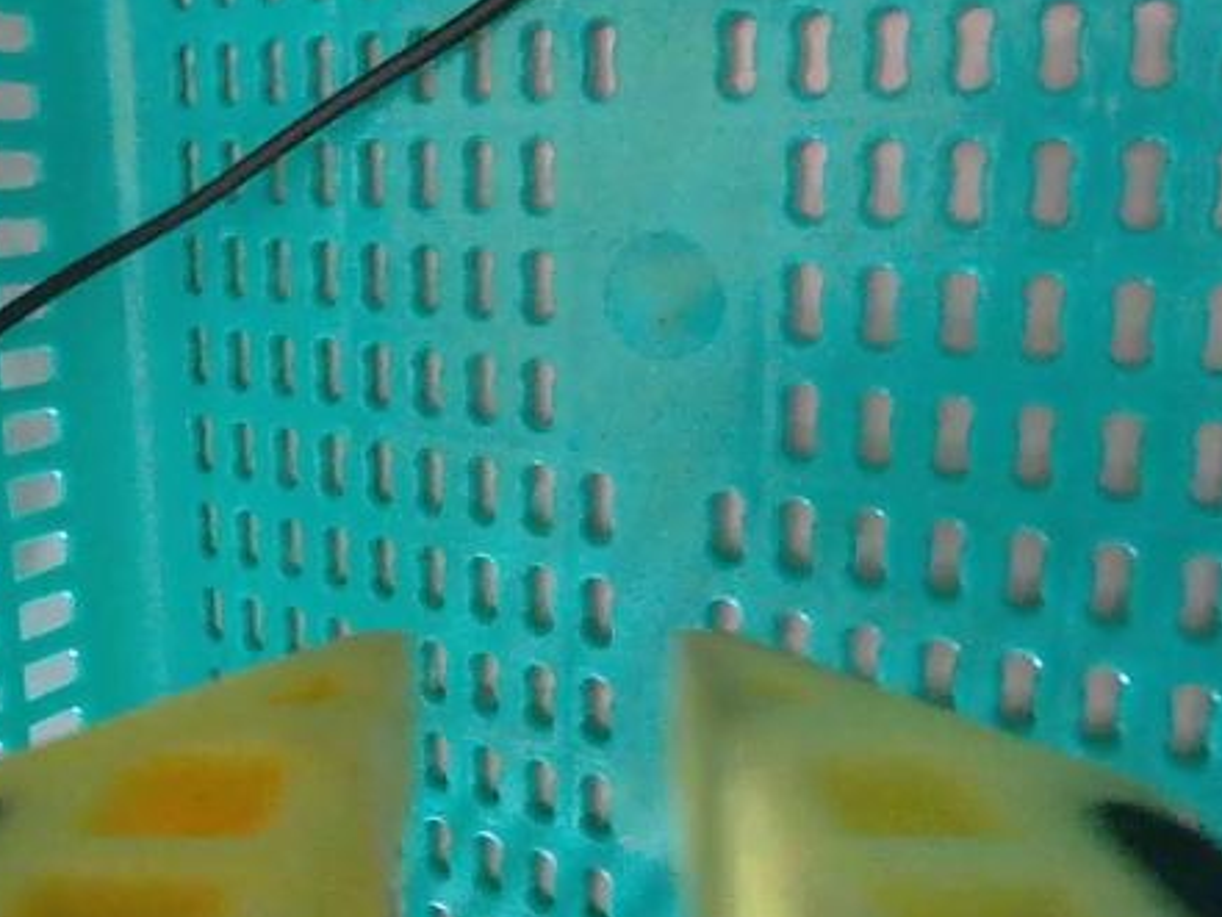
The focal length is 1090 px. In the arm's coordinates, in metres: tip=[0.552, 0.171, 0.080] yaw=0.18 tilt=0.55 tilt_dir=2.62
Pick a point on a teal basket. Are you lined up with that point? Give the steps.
Teal basket: at (896, 283)
Spot straight below the gripper: (721, 508)
Gap right in the image ≈ 0.021 m
Gap up in the image ≈ 0.031 m
Image right, in the arm's axes = (cos(yaw), sin(yaw)) = (cos(0.18), sin(0.18)) = (0.984, 0.179)
Image up, in the arm's axes = (-sin(yaw), cos(yaw)) = (-0.179, 0.984)
Move = gap right · image right + gap up · image up = 0.021 · (0.984, 0.179) + 0.031 · (-0.179, 0.984) = (0.015, 0.034) m
Goal = tip + move = (0.552, 0.171) + (0.015, 0.034) = (0.567, 0.205) m
Length of the move = √(0.015² + 0.034²) = 0.037 m
Lined up (within 0.02 m)? 0.037 ≥ 0.02, so no
